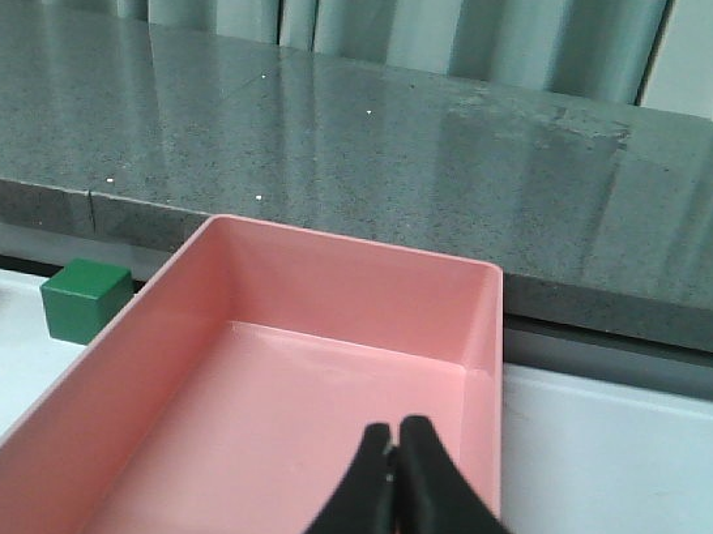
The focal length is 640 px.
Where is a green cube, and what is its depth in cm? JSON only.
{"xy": [88, 291], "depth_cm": 50.2}
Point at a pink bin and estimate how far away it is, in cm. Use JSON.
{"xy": [178, 458], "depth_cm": 43.0}
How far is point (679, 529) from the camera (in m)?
0.445
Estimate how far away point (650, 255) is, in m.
0.586
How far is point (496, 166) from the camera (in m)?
0.729
